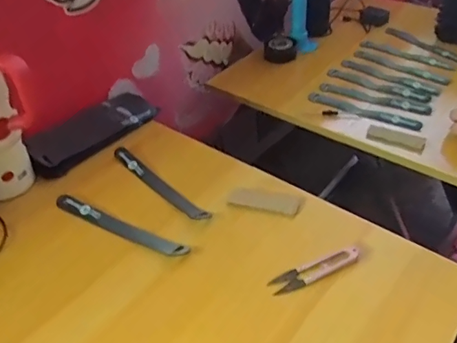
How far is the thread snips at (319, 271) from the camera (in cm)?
48.1
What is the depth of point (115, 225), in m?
0.54
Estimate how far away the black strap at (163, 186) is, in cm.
60.5
